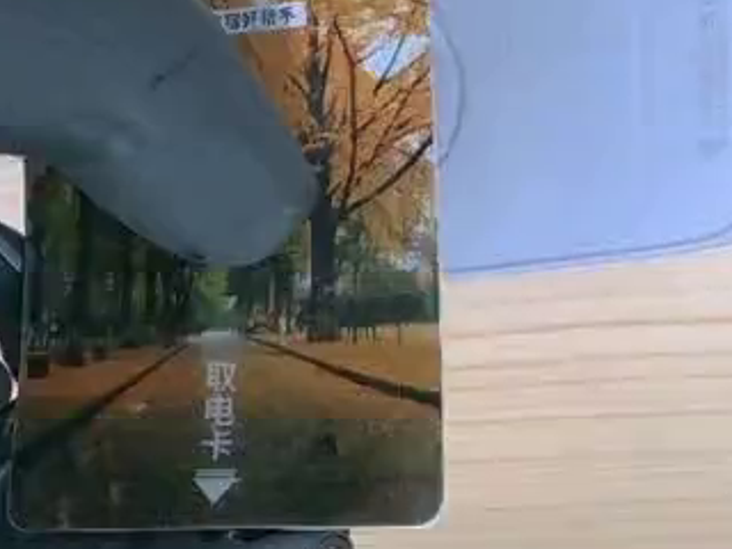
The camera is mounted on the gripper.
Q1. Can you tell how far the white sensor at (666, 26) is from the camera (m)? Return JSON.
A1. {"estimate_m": 0.139}

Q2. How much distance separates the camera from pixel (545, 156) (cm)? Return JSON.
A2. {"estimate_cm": 15.3}

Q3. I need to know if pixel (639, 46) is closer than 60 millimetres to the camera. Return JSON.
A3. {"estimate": false}

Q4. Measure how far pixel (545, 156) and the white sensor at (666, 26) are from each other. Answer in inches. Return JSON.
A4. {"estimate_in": 1.0}

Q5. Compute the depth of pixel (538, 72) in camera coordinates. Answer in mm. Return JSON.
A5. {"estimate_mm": 145}

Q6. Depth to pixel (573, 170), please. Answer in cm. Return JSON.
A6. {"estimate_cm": 15.4}

